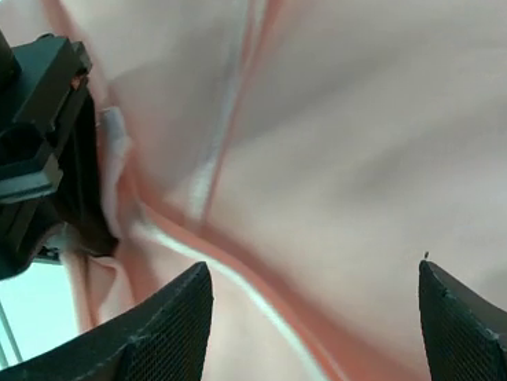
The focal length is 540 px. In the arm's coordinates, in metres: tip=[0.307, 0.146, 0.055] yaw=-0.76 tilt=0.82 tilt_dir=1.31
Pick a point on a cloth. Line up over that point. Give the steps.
Cloth: at (359, 73)
Going straight down, the gripper lands at: (374, 243)
Gap right in the image ≈ -0.006 m
Gap up in the image ≈ 0.058 m
Image right, in the arm's axes = (cos(yaw), sin(yaw)) = (cos(-0.76), sin(-0.76)) = (0.725, -0.689)
Image up, in the arm's axes = (-sin(yaw), cos(yaw)) = (0.689, 0.725)
Move = gap right * image right + gap up * image up = -0.006 * (0.725, -0.689) + 0.058 * (0.689, 0.725) = (0.036, 0.046) m
Goal = tip + move = (0.307, 0.146) + (0.036, 0.046) = (0.343, 0.192) m
Length of the move = sqrt(0.036^2 + 0.046^2) = 0.058 m
Lined up already (within 0.02 m)? 0.058 >= 0.02, so no
